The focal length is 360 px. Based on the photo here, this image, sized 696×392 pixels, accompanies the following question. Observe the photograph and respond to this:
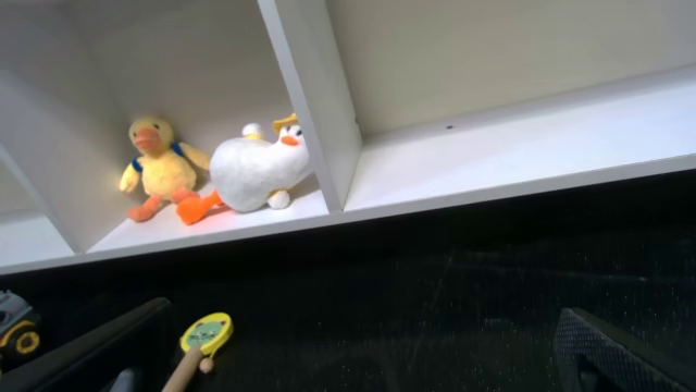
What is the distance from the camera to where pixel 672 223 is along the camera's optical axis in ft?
1.030

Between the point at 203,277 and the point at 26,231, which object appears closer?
the point at 203,277

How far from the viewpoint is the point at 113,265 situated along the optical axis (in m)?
0.551

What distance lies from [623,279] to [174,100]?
51.6 centimetres

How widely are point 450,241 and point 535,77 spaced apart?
22.7cm

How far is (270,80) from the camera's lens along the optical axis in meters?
0.435

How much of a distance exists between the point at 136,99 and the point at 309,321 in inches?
14.58

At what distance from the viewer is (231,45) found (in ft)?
1.378

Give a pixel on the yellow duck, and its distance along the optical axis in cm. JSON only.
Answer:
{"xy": [158, 163], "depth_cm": 44.9}

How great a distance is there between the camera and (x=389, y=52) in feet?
1.403

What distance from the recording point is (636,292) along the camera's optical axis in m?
0.267

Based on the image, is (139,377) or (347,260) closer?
(139,377)

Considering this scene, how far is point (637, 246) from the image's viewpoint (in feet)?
0.994

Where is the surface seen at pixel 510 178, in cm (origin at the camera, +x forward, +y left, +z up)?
(29.1, -13.5, 1.7)

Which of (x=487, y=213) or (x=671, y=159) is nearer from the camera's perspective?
(x=671, y=159)

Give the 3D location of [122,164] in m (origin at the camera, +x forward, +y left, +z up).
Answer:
(0.470, 0.297, 0.046)

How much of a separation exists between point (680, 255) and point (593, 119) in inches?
5.52

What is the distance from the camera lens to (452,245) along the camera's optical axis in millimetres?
374
